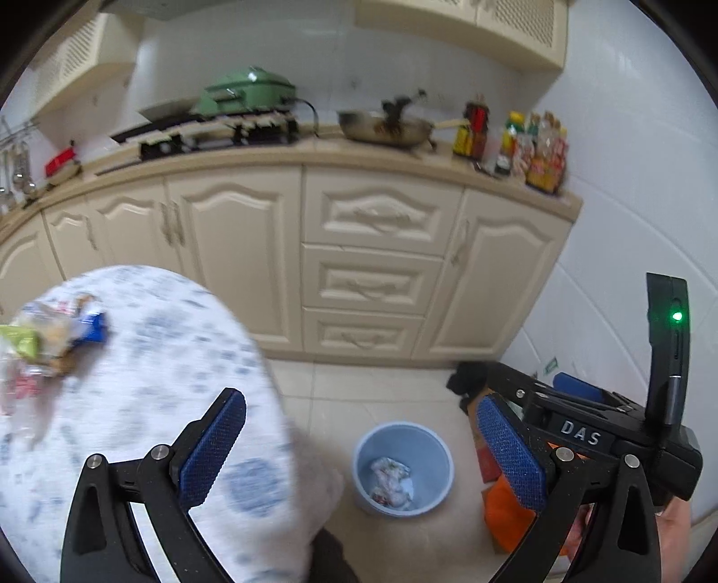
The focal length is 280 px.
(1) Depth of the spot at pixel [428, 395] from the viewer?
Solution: About 0.993 metres from the camera.
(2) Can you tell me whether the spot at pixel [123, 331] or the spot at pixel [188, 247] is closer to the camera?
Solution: The spot at pixel [123, 331] is nearer the lens.
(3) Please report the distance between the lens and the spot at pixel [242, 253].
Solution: Its depth is about 0.673 metres.
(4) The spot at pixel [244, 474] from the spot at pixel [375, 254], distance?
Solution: Roughly 0.538 metres.
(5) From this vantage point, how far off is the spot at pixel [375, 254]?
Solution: Its depth is about 0.627 metres.
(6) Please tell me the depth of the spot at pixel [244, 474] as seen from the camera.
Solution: 0.153 metres.
